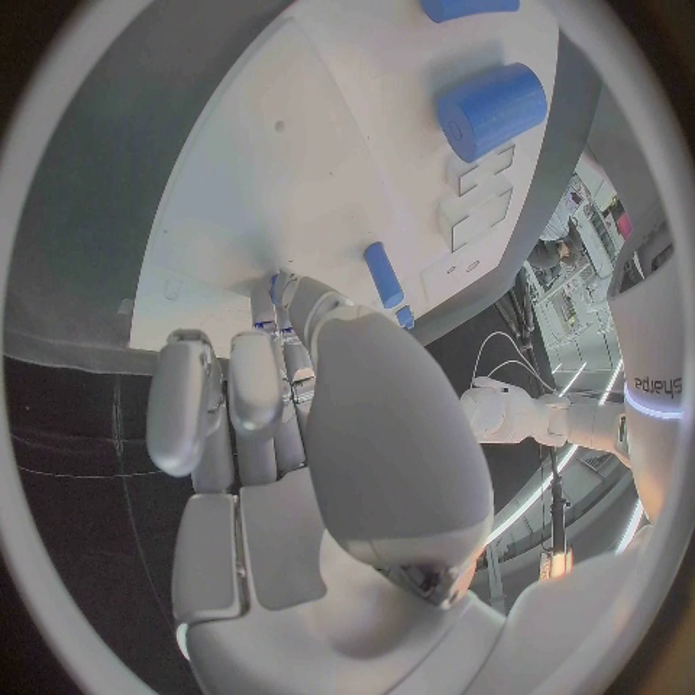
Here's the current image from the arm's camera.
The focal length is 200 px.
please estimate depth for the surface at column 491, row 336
62.0 centimeters
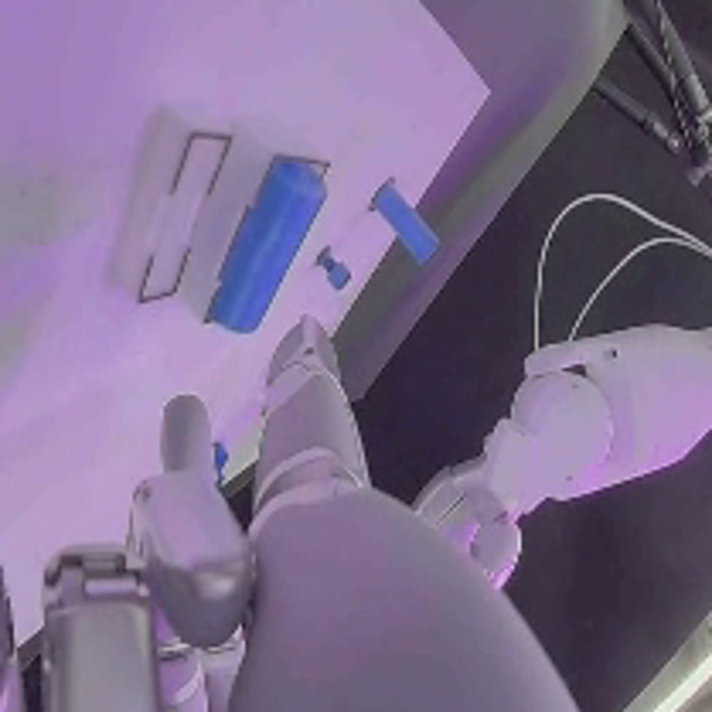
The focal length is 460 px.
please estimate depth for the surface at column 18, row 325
12.2 centimeters
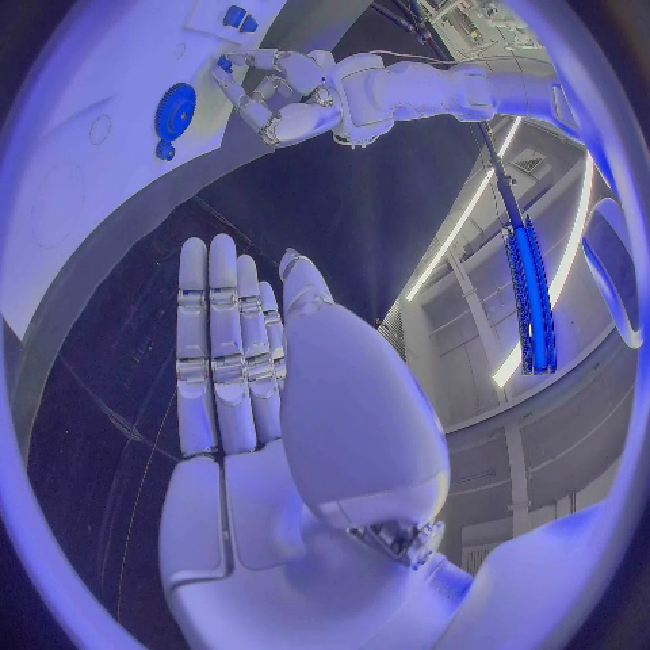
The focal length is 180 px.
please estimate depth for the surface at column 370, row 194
81.5 centimeters
